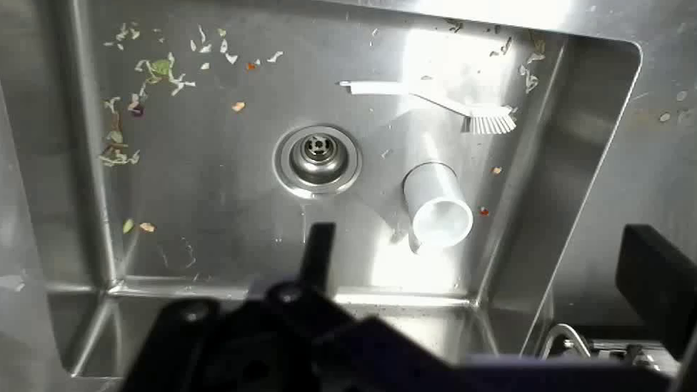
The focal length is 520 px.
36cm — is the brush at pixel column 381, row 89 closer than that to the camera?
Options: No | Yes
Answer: No
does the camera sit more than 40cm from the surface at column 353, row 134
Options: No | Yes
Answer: Yes
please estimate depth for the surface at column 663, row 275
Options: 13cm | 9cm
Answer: 13cm
